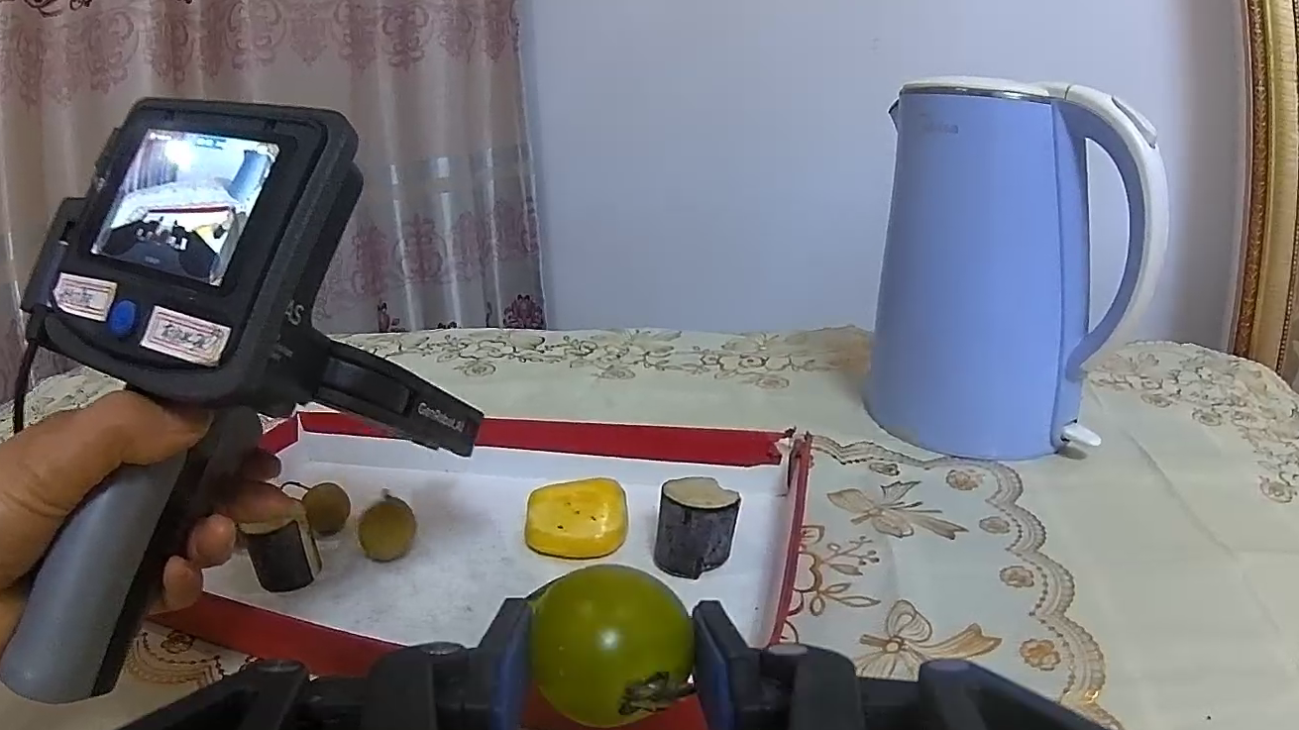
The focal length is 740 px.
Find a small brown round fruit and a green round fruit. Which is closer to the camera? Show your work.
Small brown round fruit: at (387, 525), depth ≈ 34.5 cm
Green round fruit: at (608, 637), depth ≈ 12.4 cm
Compare the depths: 12.4 < 34.5
Closer: green round fruit
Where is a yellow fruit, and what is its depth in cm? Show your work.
Position in the image: (575, 520)
Edge pixels: (525, 518), (627, 518)
Size in the image = 627 − 525 = 102 px
Physical size ≈ 4.8 cm
Distance = focal length × physical size ÷ size in the image = 740 × 4.8 ÷ 102 = 34.8 cm
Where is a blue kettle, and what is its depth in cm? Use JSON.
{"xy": [982, 351], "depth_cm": 40.0}
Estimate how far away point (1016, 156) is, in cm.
35.5
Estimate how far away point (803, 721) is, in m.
0.08
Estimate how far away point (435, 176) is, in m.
1.28
